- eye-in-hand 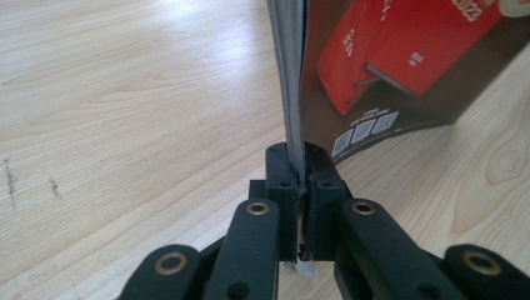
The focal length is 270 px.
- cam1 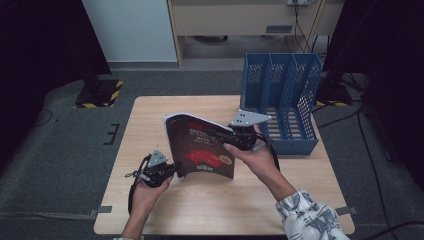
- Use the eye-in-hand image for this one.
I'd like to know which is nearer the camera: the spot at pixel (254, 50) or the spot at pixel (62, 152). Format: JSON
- {"answer": "spot at pixel (62, 152)"}
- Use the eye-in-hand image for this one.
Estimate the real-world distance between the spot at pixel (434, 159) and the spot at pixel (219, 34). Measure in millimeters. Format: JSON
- {"answer_mm": 228}
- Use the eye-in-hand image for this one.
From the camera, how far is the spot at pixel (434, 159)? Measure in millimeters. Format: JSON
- {"answer_mm": 203}
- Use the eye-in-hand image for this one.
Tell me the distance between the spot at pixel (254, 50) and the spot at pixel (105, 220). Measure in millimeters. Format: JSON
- {"answer_mm": 195}
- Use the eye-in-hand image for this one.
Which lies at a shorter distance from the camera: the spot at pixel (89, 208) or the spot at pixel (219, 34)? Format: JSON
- {"answer": "spot at pixel (89, 208)"}
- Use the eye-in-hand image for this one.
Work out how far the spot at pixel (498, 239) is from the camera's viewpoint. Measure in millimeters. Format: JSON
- {"answer_mm": 170}
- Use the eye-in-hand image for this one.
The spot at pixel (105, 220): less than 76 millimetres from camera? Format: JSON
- {"answer": false}
